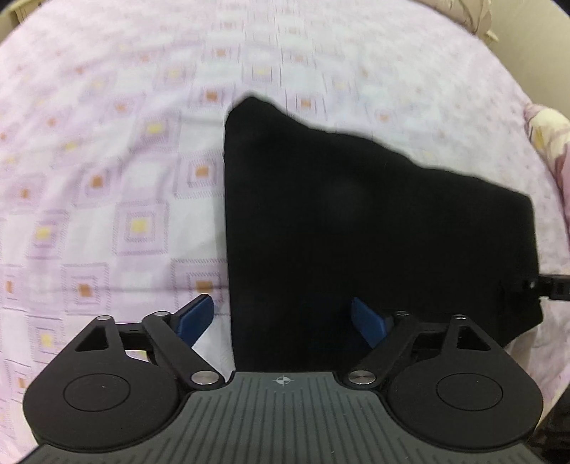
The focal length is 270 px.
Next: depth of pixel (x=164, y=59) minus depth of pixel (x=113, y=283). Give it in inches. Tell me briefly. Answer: Roughly 1.8 inches farther from the camera.
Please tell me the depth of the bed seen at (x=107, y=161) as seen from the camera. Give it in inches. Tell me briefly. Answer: Estimated at 6.2 inches.
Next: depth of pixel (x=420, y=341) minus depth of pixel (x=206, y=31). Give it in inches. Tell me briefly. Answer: Approximately -5.0 inches.
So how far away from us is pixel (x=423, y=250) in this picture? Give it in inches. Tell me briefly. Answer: Maybe 6.9 inches.
